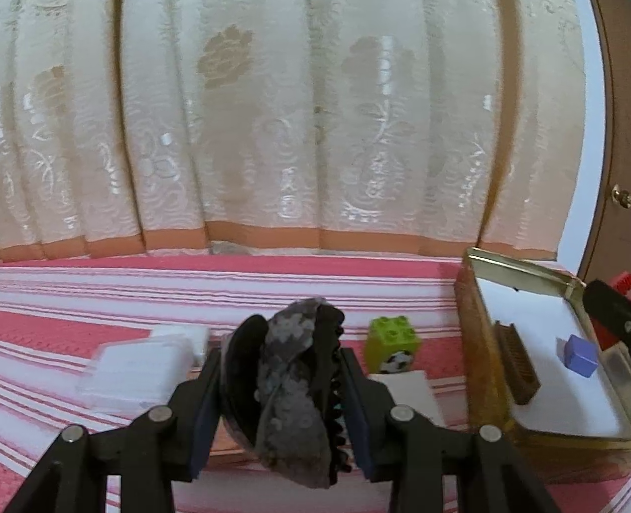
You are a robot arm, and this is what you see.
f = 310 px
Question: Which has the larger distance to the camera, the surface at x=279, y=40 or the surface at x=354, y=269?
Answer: the surface at x=354, y=269

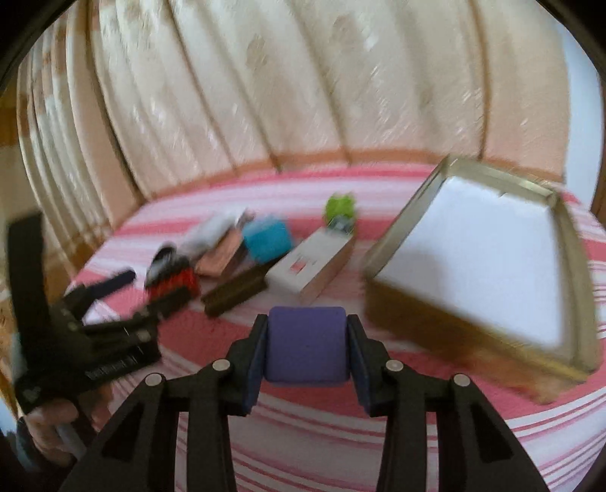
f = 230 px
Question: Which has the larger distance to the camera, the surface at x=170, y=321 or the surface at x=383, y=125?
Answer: the surface at x=383, y=125

